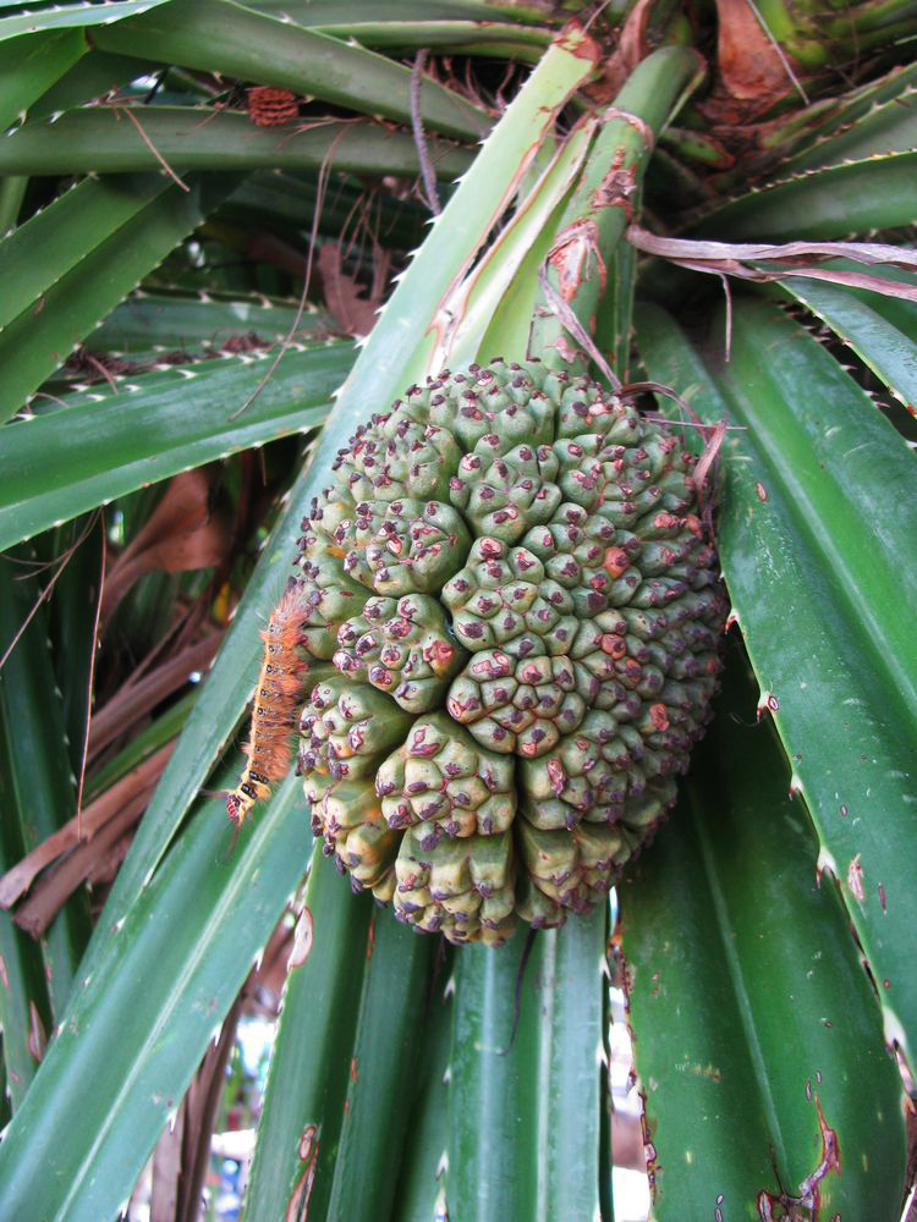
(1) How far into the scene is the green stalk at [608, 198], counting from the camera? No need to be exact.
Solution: Roughly 54 cm.
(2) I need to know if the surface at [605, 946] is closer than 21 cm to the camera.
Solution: Nope.
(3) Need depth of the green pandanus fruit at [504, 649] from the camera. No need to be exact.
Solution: Roughly 44 cm.
